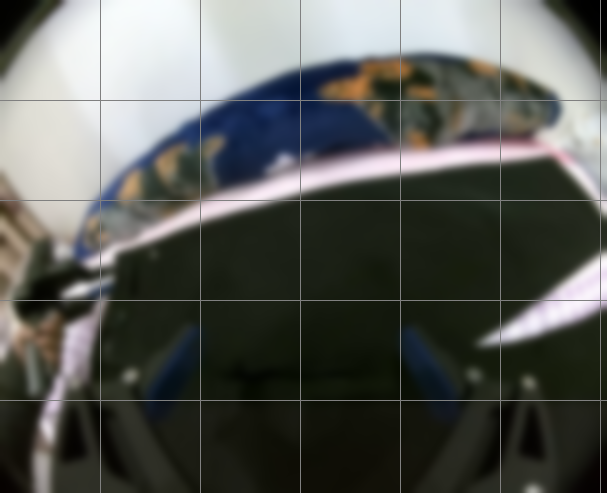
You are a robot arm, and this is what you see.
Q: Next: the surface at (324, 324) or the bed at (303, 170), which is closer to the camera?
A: surface at (324, 324)
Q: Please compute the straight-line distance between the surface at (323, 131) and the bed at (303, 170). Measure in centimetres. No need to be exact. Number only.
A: 7
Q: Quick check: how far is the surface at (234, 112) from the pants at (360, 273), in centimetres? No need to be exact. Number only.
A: 25
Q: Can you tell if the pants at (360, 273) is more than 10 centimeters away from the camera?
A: Yes.
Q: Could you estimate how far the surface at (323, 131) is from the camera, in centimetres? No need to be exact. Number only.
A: 25
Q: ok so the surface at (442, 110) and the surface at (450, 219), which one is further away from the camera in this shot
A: surface at (442, 110)
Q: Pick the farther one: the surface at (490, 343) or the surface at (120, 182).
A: surface at (120, 182)
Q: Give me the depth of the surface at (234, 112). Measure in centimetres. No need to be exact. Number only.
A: 25
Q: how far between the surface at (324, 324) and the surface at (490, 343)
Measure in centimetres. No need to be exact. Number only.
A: 13
